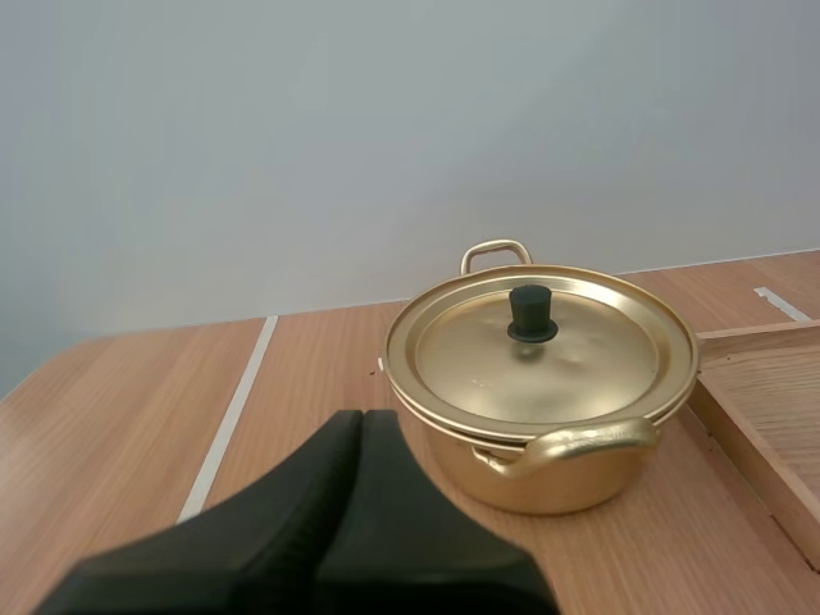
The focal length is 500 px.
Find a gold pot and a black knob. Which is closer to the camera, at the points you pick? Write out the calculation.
Gold pot: at (545, 410), depth ≈ 23.4 cm
Black knob: at (532, 311), depth ≈ 26.8 cm
Compare the depths: 23.4 < 26.8
Closer: gold pot
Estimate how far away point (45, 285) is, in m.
0.479
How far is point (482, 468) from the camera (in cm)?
24.5
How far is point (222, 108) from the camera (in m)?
0.401
